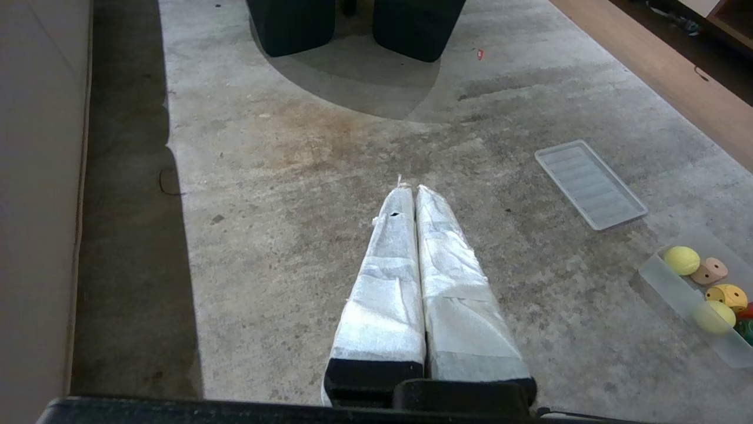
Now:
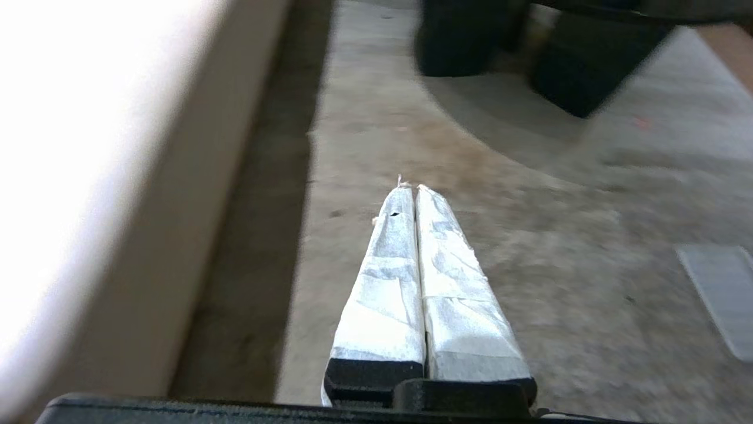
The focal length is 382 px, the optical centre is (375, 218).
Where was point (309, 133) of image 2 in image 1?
[169, 144]
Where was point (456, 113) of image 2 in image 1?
[315, 86]
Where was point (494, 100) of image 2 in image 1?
[348, 65]
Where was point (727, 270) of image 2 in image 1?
[575, 161]
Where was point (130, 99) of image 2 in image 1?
out of view
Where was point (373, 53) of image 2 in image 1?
[213, 46]
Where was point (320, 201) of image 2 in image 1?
[197, 210]
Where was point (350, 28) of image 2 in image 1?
[180, 25]
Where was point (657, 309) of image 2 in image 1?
[531, 211]
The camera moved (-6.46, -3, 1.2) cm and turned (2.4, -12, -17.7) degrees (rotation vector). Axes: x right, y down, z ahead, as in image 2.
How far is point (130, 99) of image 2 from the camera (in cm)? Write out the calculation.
Match in image 1: out of view, so can't triangulate
Depth by eye ≈ 41.7 cm
